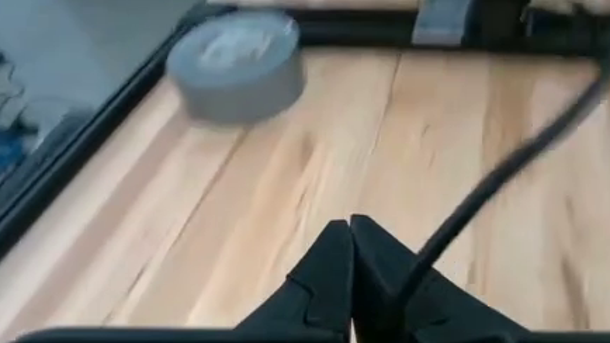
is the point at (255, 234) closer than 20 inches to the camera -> Yes.
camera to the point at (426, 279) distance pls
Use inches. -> 2.8 inches.
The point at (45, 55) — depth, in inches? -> 86.4 inches.
